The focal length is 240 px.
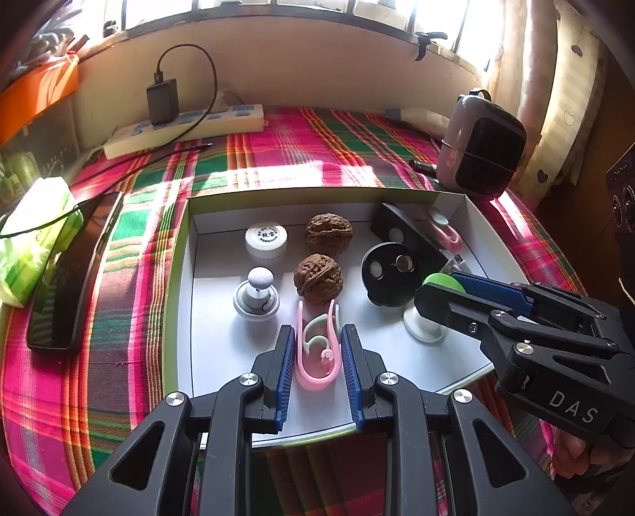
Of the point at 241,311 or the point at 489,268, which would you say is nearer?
the point at 241,311

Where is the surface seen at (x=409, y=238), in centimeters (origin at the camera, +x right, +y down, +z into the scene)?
(6.6, -2.2, 16.7)

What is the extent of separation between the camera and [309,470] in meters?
0.091

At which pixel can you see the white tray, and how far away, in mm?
(187, 278), 133 mm

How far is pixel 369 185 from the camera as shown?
24.4cm

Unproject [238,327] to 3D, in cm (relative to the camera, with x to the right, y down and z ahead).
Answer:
(-4.5, 3.3, 13.2)

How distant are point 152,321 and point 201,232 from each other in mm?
75

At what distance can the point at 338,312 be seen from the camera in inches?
5.31

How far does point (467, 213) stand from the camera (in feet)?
0.656

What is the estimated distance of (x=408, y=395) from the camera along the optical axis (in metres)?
0.068

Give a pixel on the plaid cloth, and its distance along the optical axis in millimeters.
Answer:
(278, 159), 252 millimeters

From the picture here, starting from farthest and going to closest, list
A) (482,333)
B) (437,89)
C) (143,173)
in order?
(437,89) > (143,173) > (482,333)

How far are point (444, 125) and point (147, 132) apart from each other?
1.679 feet

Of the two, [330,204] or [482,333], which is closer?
[482,333]

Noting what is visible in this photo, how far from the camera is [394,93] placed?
0.411 metres

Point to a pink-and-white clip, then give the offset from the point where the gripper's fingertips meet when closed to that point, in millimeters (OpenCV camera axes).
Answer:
[318, 349], offset (1, 6, -12)

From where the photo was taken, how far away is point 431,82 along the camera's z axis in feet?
1.281

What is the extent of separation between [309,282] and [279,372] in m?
0.060

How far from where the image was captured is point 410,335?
5.65 inches

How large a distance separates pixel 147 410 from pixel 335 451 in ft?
0.340
